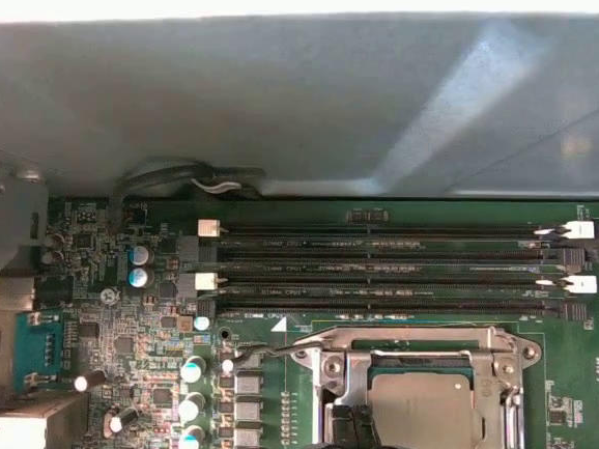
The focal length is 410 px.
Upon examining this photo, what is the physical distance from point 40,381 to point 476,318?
0.595 ft

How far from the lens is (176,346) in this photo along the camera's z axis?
17.1 centimetres

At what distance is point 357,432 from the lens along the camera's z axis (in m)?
0.13

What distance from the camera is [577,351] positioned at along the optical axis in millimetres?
168

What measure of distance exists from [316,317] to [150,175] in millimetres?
86

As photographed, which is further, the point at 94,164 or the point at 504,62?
the point at 94,164

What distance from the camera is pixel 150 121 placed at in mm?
94

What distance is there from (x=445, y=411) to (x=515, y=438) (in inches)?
1.18

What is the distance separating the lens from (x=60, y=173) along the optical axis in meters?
0.14

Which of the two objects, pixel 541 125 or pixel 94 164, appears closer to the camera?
pixel 541 125

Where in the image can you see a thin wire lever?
(281, 349)

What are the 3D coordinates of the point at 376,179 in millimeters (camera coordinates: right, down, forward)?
(28, -16, 150)

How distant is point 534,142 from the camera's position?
99mm

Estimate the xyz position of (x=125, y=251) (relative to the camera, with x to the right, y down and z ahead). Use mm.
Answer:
(-74, 12, 175)

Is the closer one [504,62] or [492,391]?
[504,62]

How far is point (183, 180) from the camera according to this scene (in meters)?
0.15

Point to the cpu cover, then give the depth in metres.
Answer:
(419, 338), 0.168 metres

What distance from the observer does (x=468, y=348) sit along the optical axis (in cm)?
16.7

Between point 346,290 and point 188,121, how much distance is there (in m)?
0.10
